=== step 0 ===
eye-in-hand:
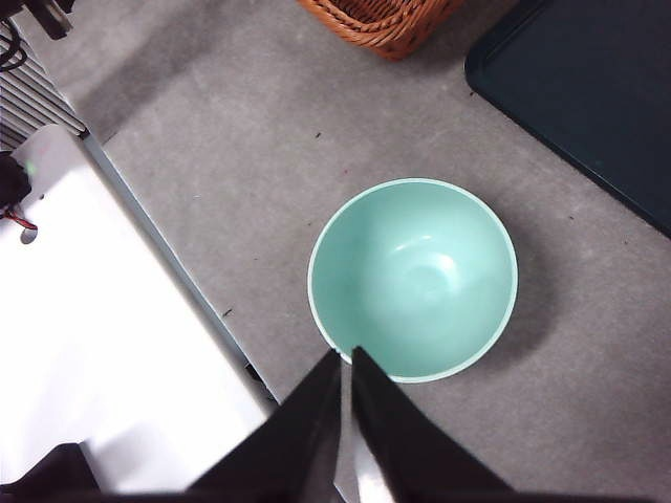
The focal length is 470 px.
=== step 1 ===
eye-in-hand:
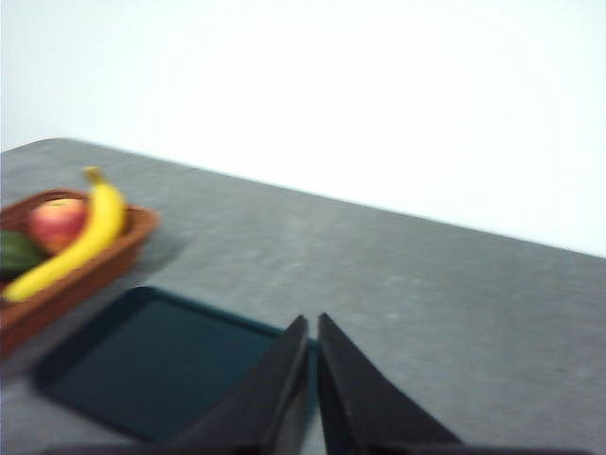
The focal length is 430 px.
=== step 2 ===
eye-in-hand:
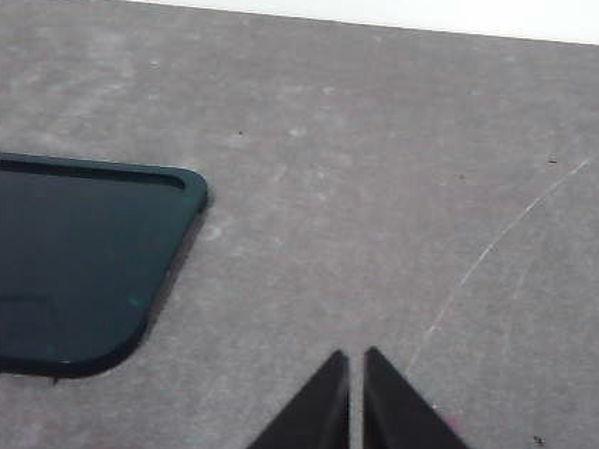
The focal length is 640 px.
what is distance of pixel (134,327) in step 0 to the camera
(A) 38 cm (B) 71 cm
A
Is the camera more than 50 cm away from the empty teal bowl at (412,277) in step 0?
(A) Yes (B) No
B
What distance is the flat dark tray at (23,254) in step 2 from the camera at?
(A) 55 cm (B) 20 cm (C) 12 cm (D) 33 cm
D
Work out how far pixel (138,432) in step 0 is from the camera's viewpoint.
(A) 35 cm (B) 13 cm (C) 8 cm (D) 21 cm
A
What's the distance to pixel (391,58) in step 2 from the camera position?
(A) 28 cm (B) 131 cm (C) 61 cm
C
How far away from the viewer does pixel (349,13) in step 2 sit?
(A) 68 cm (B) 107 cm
A
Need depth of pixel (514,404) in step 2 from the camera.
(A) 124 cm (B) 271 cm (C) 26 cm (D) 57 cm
C
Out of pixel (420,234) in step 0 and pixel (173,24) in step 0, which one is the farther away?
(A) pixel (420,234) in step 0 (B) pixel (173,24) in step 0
B
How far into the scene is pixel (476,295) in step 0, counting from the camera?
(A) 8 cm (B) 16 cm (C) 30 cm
C
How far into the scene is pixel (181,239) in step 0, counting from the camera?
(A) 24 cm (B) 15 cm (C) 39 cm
C
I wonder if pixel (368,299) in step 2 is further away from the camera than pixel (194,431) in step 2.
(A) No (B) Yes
B
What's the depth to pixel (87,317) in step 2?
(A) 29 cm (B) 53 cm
A
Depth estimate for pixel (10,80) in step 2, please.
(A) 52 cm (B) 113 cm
A
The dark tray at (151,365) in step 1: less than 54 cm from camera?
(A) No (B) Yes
B
